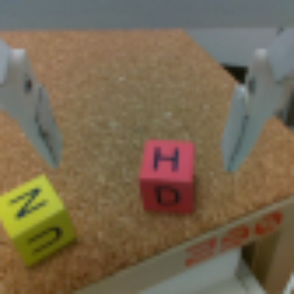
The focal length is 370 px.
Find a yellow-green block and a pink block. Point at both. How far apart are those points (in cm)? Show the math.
Yellow-green block: at (36, 218), depth ≈ 22.3 cm
Pink block: at (166, 176), depth ≈ 23.8 cm
Gap in the image plane ≈ 8.2 cm
Depth gap = 23.8 - 22.3 = 1.5 cm
Straight-line distance = √(gap in the image plane² + depth gap²) = √(8.2² + 1.5²) = 8.3 cm
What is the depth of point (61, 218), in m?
0.230
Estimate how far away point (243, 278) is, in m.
0.338
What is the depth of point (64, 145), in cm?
31.7
